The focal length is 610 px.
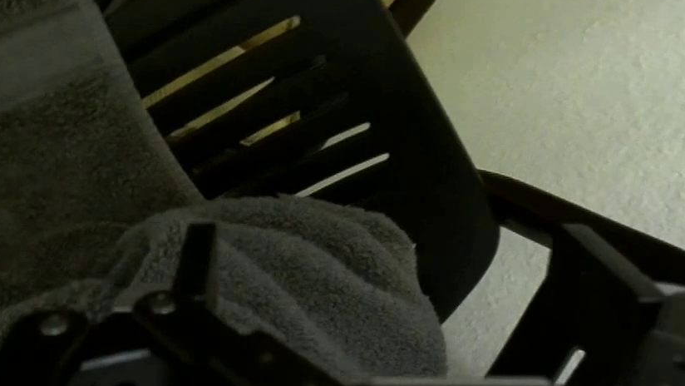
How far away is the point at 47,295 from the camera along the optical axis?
0.830ft

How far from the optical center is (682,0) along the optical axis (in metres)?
0.572

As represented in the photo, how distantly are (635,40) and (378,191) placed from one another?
36.1cm

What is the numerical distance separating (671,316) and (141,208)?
0.234 metres

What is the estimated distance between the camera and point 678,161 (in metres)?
0.500

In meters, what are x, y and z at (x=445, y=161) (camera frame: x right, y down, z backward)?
(0.056, -0.018, -0.349)

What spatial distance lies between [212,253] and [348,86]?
0.604 feet

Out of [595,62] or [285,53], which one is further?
[595,62]

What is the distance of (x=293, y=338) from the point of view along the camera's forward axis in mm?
260

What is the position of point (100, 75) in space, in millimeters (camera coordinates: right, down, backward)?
(-105, -51, -253)

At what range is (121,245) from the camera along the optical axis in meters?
0.279

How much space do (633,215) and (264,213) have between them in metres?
0.327

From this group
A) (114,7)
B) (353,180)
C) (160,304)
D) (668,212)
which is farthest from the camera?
(668,212)

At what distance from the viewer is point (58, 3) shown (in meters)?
0.233

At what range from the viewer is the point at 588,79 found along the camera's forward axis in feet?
1.948

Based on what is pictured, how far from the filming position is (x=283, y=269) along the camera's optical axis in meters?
0.277

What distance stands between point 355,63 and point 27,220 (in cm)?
17.2

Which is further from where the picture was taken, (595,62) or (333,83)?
(595,62)

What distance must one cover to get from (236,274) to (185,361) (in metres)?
0.162

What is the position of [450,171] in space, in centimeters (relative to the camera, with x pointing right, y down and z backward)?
(6.1, -1.2, -35.5)

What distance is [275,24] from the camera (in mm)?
274

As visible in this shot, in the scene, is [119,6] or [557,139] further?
[557,139]

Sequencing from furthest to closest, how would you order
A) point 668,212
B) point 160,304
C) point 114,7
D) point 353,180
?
1. point 668,212
2. point 353,180
3. point 114,7
4. point 160,304
